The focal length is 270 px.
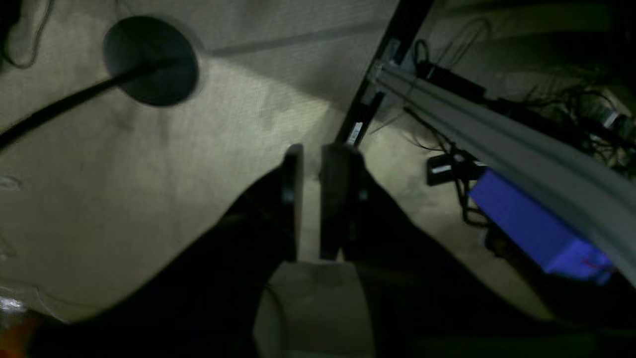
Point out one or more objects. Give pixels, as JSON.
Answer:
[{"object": "grey aluminium rail", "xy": [497, 144]}, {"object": "blue box", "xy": [536, 233]}]

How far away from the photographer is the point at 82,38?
34.8 cm

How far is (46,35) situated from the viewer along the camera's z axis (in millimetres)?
343
